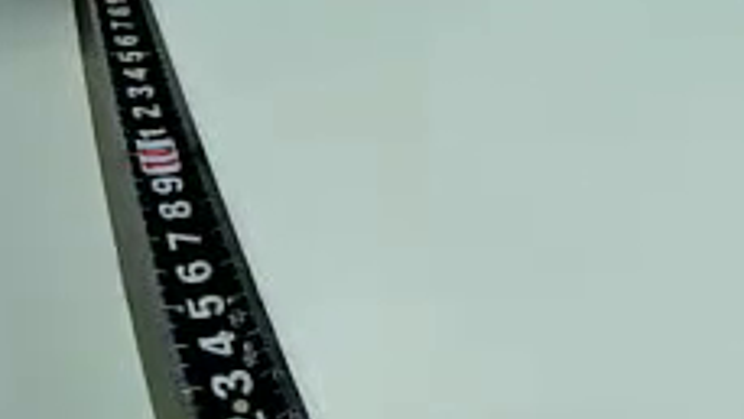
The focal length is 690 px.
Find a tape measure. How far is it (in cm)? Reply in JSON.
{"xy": [196, 303], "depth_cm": 14.3}
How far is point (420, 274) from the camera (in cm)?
17.2
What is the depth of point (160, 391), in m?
0.14
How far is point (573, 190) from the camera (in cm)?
20.0
